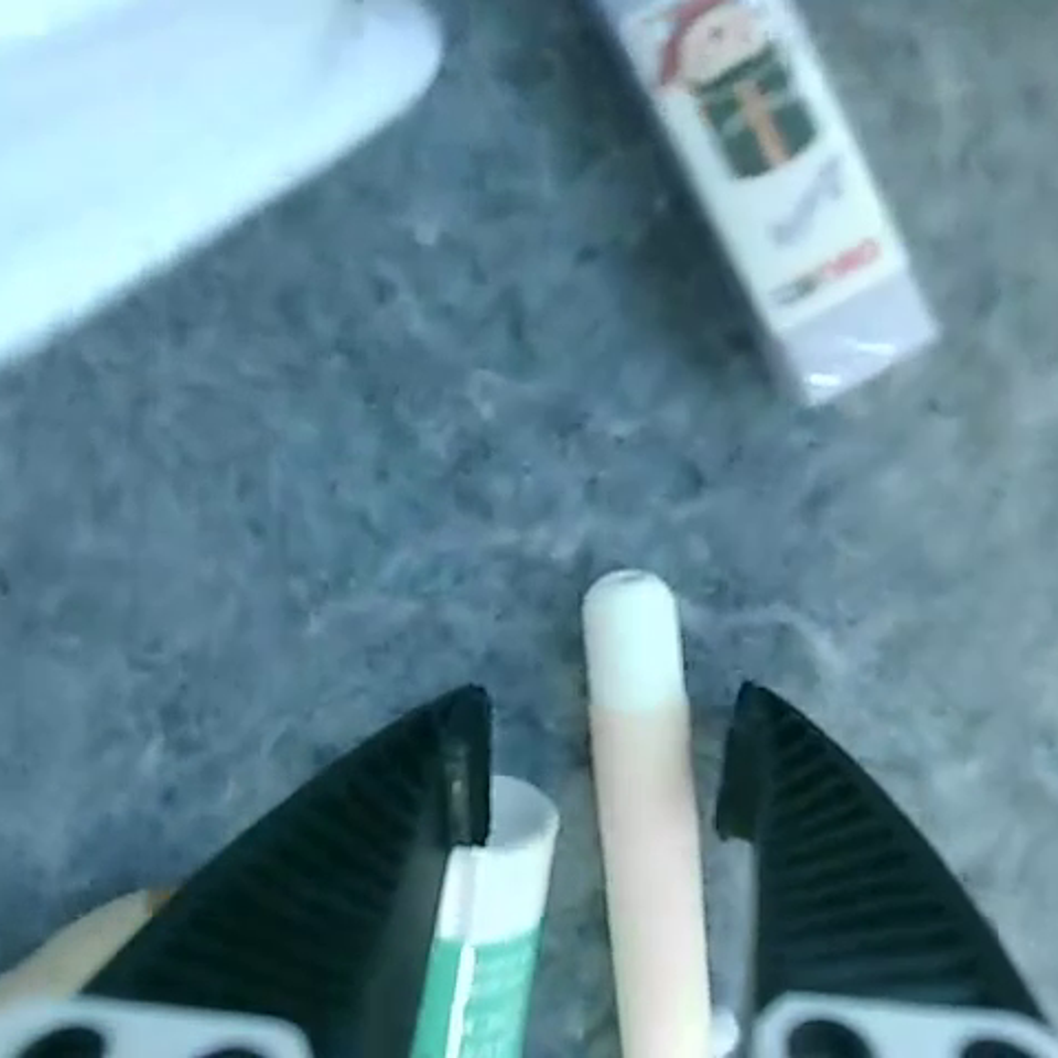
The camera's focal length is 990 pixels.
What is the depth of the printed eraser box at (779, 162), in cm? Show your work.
Real span ~ 1.6 cm
Opposite edges: (698, 204), (850, 127)
Span in pixels = sqrt((850 - 698)**2 + (204 - 127)**2) = 170 px
Depth = focal length * real span / span in pixels = 990 * 1.6 / 170 = 9.3 cm
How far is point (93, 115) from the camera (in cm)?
10.8
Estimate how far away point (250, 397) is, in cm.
11.6
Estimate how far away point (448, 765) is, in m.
0.109
